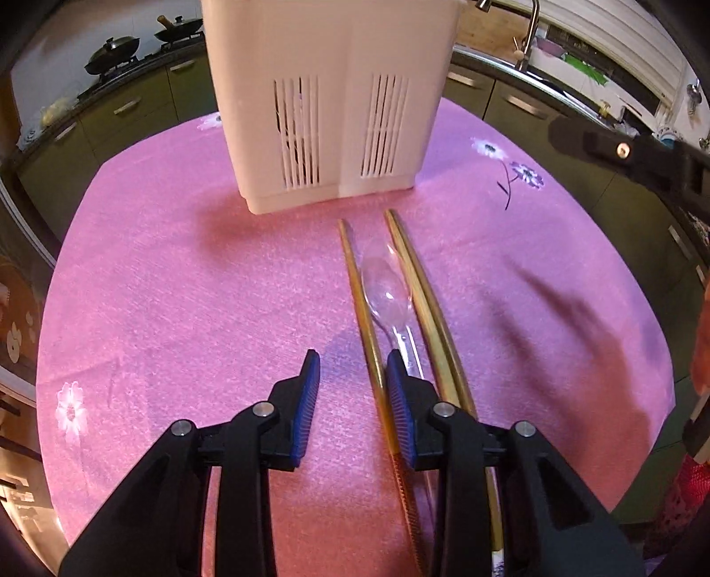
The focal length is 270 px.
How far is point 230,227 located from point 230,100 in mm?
91

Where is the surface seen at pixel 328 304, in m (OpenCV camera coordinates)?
(-0.013, 0.007, 0.148)

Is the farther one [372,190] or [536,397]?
[372,190]

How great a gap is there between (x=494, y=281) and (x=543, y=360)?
0.06 meters

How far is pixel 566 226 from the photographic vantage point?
21.0 centimetres

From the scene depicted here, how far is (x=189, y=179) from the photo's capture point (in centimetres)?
20.6

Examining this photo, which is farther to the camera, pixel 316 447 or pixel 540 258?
pixel 540 258

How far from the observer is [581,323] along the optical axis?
15.2cm

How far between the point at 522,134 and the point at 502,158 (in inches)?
18.83

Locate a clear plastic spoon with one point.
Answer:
[386,288]

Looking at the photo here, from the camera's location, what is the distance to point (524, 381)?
5.07 inches

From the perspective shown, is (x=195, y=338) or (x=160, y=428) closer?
(x=160, y=428)

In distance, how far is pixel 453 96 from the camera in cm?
60.1

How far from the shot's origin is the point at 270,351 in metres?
0.13

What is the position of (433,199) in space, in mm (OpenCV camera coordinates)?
(65, -74, 203)

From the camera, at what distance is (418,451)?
0.06 m

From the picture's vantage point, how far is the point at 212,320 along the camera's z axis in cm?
13.8

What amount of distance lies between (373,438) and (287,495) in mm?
49
